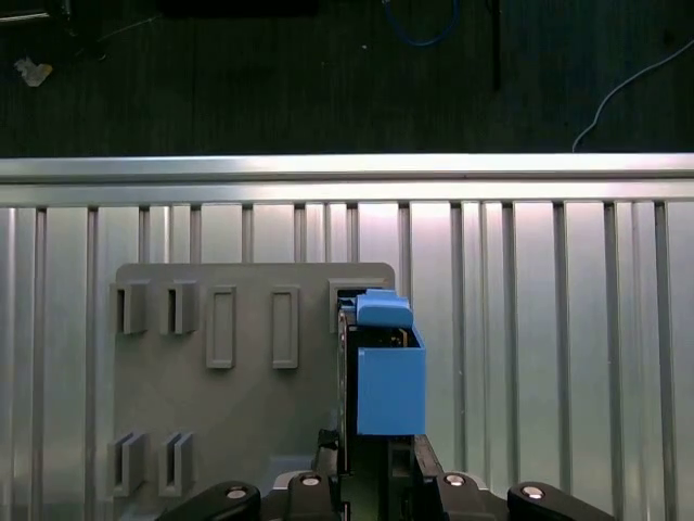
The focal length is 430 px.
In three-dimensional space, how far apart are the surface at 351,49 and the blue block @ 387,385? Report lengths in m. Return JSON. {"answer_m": 1.201}
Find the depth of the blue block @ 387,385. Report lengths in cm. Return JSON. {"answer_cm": 12.2}
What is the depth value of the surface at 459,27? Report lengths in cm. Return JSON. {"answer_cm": 116.3}
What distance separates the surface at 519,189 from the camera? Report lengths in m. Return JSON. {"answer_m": 0.326}
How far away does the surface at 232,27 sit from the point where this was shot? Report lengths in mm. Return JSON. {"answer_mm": 1147}
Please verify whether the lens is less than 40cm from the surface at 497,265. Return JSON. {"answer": true}
